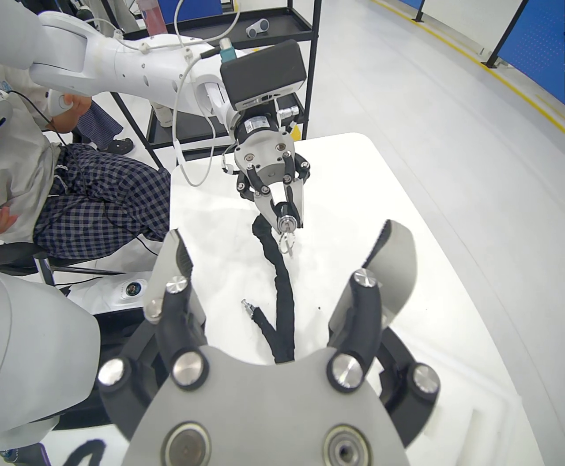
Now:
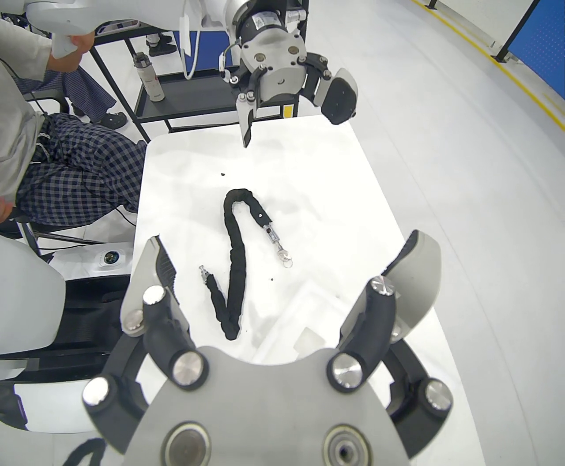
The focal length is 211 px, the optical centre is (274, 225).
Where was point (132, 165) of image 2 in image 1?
[158, 194]
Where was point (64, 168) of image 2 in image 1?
[84, 200]
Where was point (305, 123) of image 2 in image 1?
[327, 143]
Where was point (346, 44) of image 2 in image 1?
[341, 61]
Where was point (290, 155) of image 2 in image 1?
[318, 175]
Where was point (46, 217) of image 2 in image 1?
[65, 251]
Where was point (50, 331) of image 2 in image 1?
[88, 382]
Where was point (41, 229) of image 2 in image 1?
[58, 263]
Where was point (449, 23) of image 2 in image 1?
[437, 34]
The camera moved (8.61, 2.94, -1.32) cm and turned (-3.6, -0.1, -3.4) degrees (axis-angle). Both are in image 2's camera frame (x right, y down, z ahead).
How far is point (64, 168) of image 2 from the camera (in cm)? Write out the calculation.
Match in image 1: (84, 200)
Lens distortion: too large to triangulate
Estimated depth ≈ 59.6 cm
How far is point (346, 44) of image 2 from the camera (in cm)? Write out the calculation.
Match in image 1: (341, 61)
Lens distortion: too large to triangulate
Estimated depth ≈ 210.7 cm
